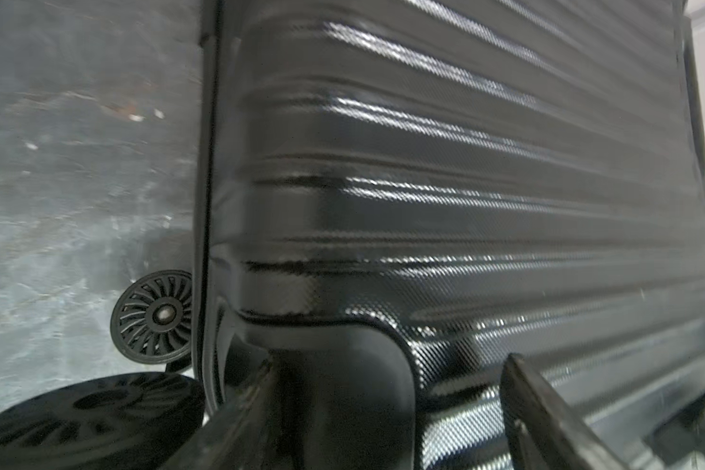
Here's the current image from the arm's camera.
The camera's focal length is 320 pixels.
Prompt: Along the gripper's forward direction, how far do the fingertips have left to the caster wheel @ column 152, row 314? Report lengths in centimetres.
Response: 10.7cm.

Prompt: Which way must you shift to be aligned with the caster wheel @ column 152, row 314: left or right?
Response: Left.

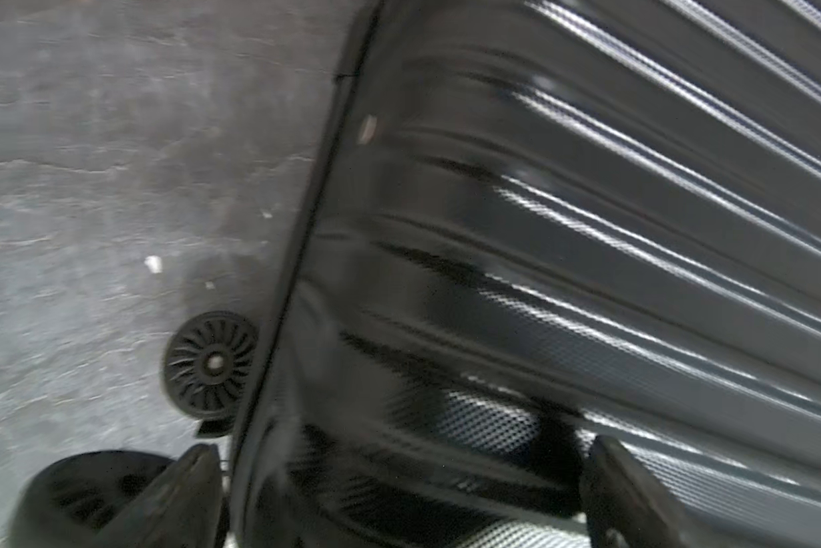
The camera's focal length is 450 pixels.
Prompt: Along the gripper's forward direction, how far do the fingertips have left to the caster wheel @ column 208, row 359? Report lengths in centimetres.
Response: 14.2cm.

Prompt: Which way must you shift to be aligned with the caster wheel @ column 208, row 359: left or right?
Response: Left.

